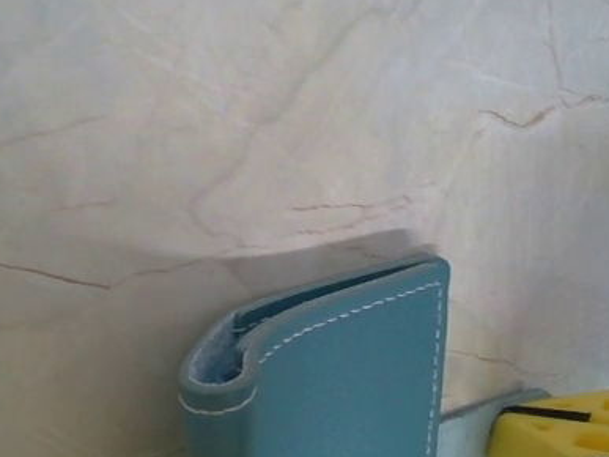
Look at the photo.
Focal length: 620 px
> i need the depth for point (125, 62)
0.083 metres or so.
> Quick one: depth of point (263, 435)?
Estimated at 0.102 metres.
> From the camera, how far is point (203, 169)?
About 0.094 metres from the camera.
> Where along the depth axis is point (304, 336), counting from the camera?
It's roughly 0.105 metres from the lens.
